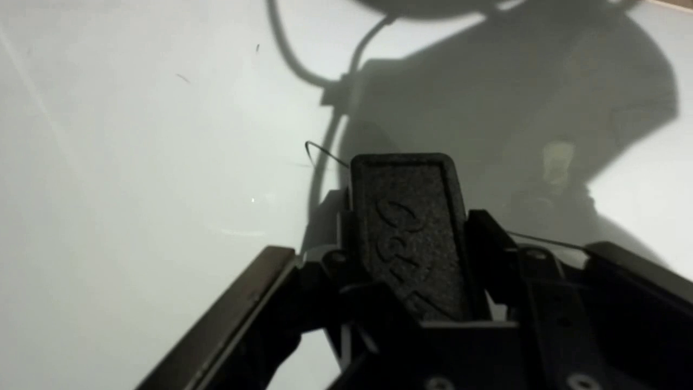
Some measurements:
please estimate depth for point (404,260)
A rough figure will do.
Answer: 15 cm.
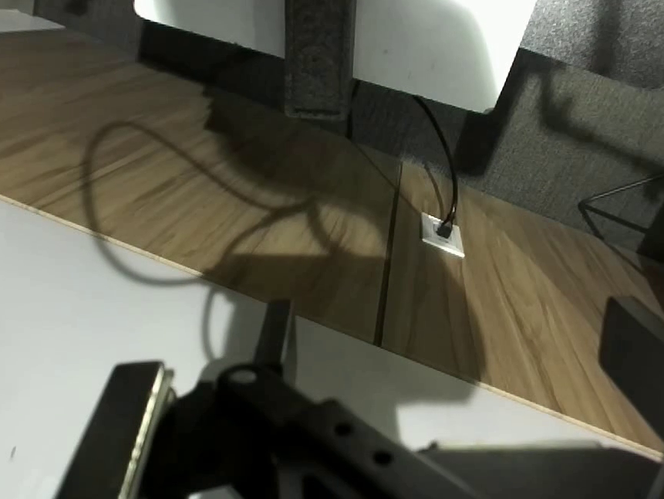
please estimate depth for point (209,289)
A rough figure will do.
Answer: 65 cm.
